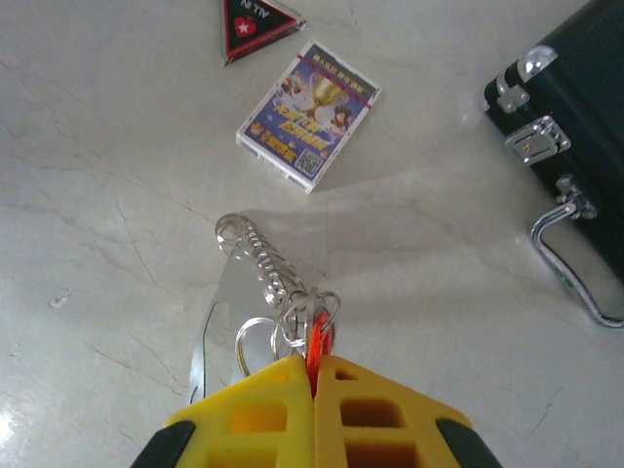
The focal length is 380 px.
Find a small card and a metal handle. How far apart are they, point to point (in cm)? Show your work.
Small card: at (310, 112), depth ≈ 24.9 cm
Metal handle: at (566, 210), depth ≈ 26.7 cm
Offset across the image ≈ 19.1 cm
Depth offset = 26.7 - 24.9 = 1.8 cm
Distance = √(offset across the image² + depth offset²) = √(19.1² + 1.8²) = 19.2 cm
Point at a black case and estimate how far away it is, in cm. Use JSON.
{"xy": [556, 104], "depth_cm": 23.8}
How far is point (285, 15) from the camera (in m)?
0.268
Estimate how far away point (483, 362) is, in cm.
26.5
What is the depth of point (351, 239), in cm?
26.0
